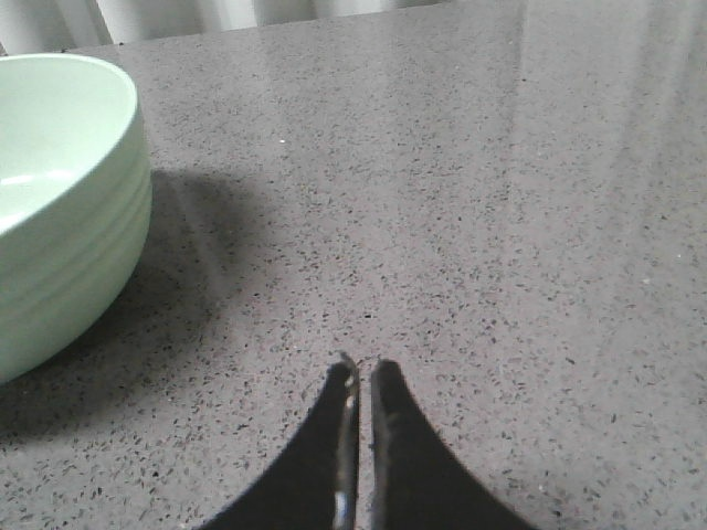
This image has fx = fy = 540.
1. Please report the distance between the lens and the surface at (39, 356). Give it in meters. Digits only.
0.21
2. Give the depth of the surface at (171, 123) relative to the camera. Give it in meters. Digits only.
0.43
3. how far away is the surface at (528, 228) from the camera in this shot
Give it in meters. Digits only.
0.29
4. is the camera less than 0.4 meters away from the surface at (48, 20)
No.
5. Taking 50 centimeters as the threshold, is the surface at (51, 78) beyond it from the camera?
No.
